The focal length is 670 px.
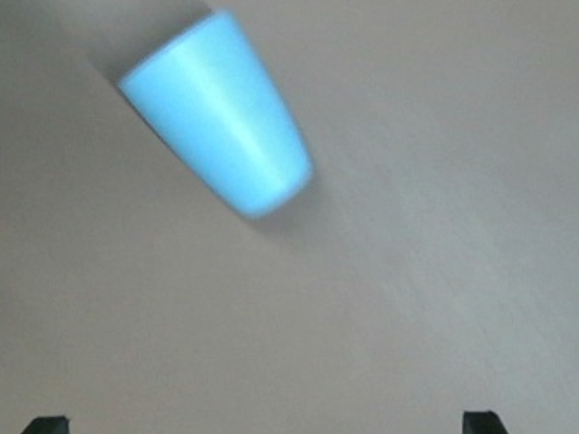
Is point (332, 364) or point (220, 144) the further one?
point (332, 364)

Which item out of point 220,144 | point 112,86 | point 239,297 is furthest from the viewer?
point 239,297

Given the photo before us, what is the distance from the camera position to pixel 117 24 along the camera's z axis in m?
0.41

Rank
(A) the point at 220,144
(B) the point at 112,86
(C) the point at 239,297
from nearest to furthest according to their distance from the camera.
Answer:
1. (A) the point at 220,144
2. (B) the point at 112,86
3. (C) the point at 239,297

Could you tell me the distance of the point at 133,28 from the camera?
0.41 metres

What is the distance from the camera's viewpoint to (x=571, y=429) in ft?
1.57

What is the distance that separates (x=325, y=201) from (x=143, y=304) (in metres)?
0.14

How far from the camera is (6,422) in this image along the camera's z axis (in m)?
0.45

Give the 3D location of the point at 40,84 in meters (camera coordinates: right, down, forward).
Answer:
(-0.154, -0.082, 0.411)

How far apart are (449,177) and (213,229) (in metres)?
0.16

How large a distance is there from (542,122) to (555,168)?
0.03 metres

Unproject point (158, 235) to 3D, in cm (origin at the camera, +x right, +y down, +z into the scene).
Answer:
(-8.4, 1.2, 43.4)

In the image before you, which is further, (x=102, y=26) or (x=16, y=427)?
(x=16, y=427)

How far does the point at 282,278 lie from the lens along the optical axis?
1.460 feet

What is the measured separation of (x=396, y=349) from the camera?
459mm

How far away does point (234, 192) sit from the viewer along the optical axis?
403 mm

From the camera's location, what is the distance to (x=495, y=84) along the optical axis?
1.427 ft

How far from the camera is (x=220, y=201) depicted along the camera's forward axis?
0.43 metres

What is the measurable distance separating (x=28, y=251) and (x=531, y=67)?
35.0 centimetres

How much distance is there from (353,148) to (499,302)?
5.88 inches

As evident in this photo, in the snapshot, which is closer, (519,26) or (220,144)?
(220,144)

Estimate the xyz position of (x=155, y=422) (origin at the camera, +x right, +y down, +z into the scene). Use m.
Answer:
(-0.089, 0.137, 0.454)

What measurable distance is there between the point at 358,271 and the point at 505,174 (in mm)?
120
